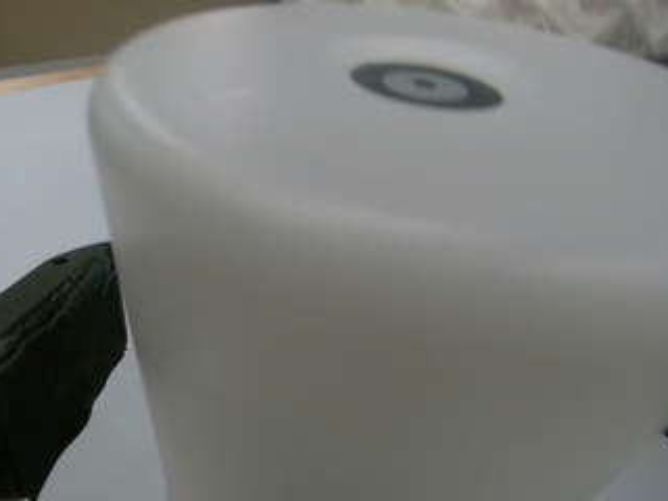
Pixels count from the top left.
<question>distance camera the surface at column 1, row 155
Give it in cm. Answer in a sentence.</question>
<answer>In this image, the depth of the surface at column 1, row 155 is roughly 25.9 centimetres.</answer>
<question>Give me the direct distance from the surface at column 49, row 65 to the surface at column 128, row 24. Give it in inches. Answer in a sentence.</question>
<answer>distance from the surface at column 49, row 65 to the surface at column 128, row 24 is roughly 10.9 inches</answer>
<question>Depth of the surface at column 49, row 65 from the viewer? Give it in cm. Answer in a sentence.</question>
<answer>Looking through the camera, the surface at column 49, row 65 is about 132.8 centimetres away.</answer>
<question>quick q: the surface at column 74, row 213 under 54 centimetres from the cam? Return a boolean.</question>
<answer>True</answer>
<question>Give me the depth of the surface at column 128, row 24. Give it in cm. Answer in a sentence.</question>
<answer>In this image, the depth of the surface at column 128, row 24 is roughly 138.3 centimetres.</answer>
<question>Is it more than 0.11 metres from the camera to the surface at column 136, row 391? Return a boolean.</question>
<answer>True</answer>
